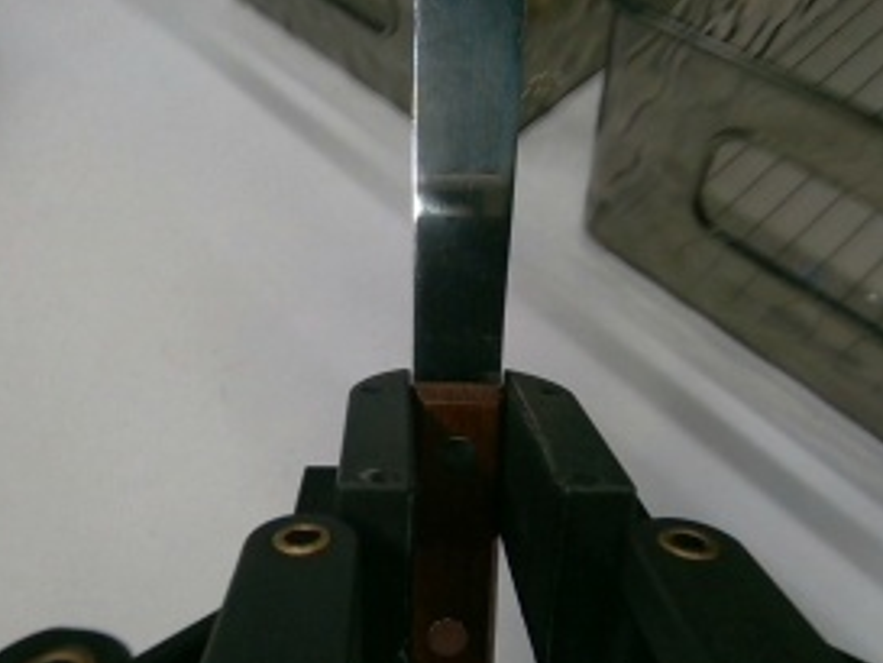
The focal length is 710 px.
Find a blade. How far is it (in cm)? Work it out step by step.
Pixel: (454, 224)
Edges: (415, 184), (512, 184)
Apparent span = 512 - 415 = 97 px
Physical span ≈ 1.2 cm
Distance = focal length × physical span / apparent span = 710 × 1.2 / 97 = 8.8 cm
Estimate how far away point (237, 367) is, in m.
0.20
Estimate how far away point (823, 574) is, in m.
0.16
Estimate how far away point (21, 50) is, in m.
0.30
